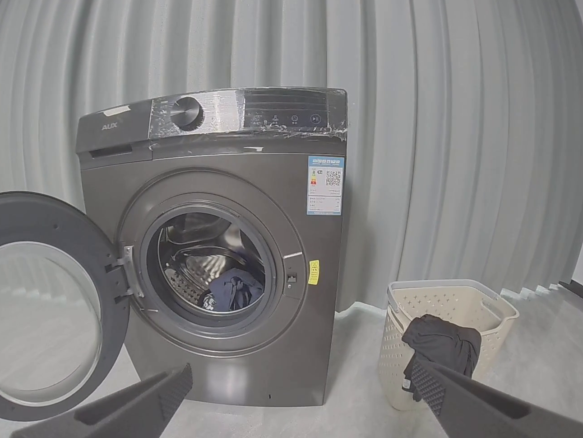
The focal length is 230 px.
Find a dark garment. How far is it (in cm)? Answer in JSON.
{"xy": [235, 289], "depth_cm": 65.0}
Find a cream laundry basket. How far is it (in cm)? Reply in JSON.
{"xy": [461, 301], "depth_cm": 74.1}
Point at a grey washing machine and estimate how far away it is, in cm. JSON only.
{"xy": [214, 193], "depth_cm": 43.7}
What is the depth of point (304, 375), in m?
0.590
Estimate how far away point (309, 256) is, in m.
0.474
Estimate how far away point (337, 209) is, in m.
0.443
